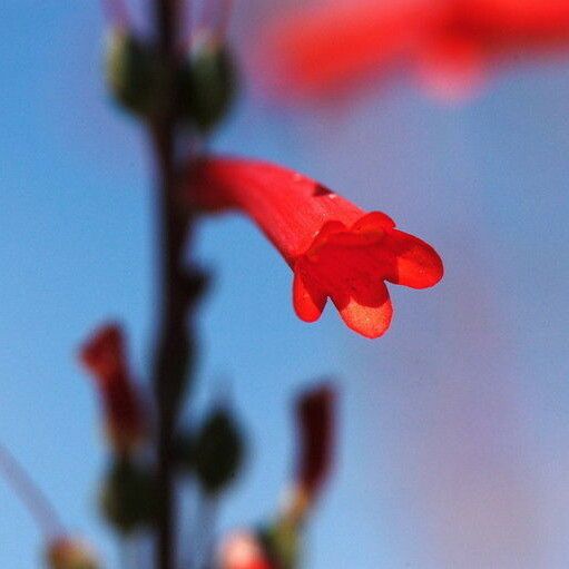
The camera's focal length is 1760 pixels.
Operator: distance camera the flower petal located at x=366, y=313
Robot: The flower petal located at x=366, y=313 sits about 14.9 centimeters away.
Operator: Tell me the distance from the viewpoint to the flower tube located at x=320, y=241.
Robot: Maybe 14.5 centimeters.
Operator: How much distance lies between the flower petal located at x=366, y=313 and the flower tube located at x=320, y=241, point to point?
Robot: Estimated: 0.8 centimeters.
